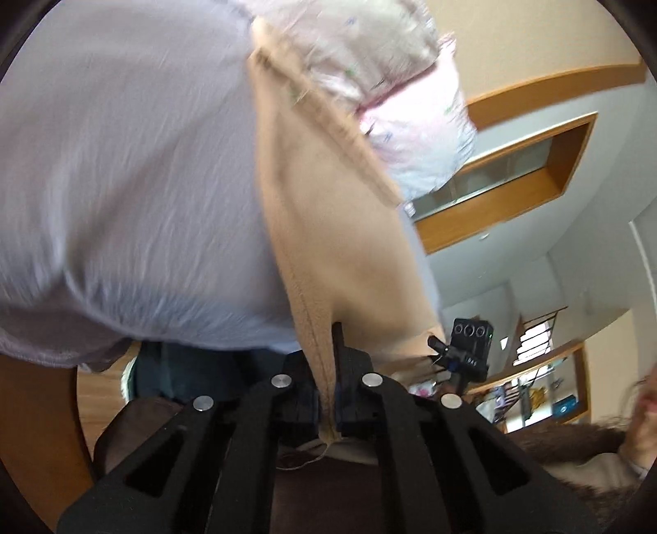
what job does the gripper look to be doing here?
handling cloth, maybe folding laundry
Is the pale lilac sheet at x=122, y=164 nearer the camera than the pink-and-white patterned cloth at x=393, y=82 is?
Yes.
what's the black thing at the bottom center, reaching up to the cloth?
a two-jaw gripper
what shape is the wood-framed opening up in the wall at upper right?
rectangular
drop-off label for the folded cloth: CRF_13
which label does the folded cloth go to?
CRF_13
